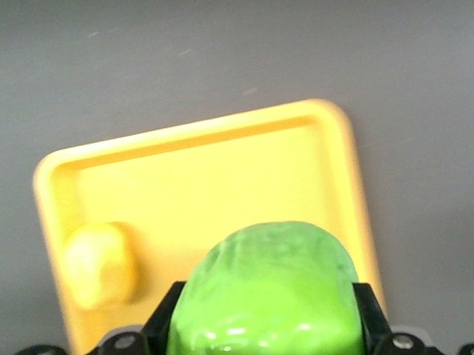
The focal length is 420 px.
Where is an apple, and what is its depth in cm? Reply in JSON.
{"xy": [266, 316], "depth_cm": 10.9}
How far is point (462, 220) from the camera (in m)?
0.432
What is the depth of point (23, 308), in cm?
47.5
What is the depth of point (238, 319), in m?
0.109
